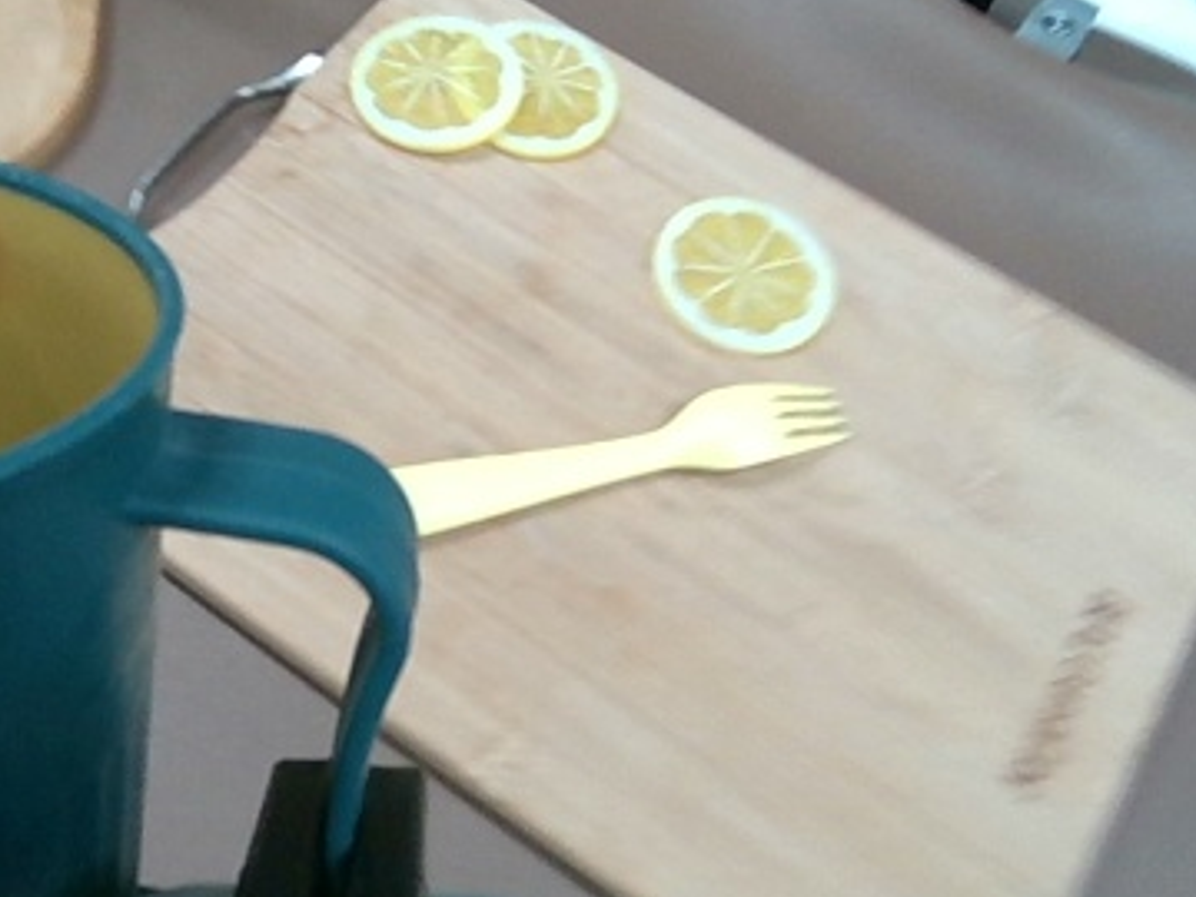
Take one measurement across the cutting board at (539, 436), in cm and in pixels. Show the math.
True size ≈ 32.8 cm
Edges: (163, 220), (1131, 776)
Size in the image = √((1131 - 163)² + (776 - 220)²) = 1116 px
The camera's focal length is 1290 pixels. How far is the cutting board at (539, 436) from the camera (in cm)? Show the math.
Distance = focal length × true size / size in the image = 1290 × 32.8 / 1116 = 37.9 cm
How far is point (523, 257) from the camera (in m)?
0.416
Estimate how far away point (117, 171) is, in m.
0.443
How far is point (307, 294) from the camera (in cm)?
40.5
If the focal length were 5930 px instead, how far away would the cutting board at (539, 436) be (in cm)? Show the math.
Distance = focal length × true size / size in the image = 5930 × 32.8 / 1116 = 174.3 cm
